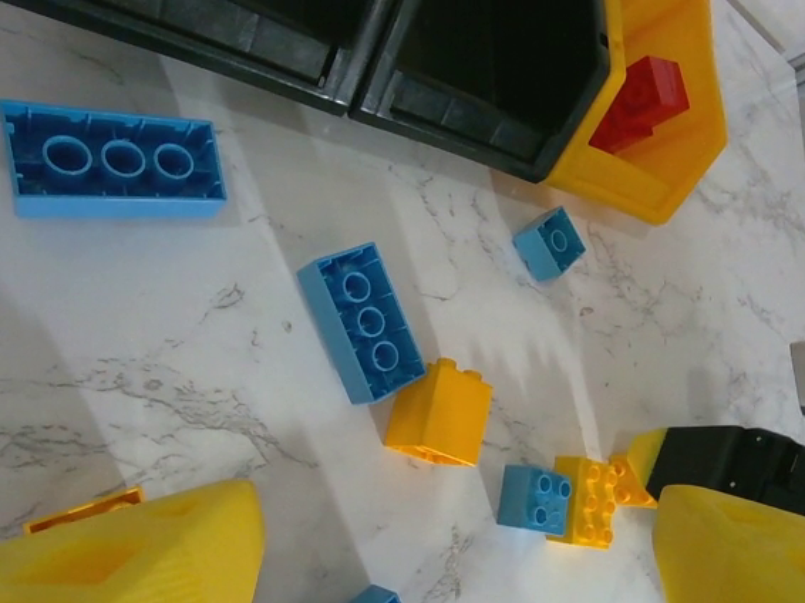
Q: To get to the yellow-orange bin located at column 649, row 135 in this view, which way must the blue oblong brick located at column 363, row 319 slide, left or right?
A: right
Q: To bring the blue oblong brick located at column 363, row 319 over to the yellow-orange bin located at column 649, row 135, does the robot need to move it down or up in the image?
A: up
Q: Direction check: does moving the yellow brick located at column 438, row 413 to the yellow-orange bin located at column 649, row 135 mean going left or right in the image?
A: right
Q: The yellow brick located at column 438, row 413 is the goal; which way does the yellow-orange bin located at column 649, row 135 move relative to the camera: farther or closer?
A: closer
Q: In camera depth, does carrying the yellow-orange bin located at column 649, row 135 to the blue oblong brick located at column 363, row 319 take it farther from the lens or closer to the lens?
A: closer
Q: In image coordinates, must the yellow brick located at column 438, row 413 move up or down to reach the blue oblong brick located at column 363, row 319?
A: up
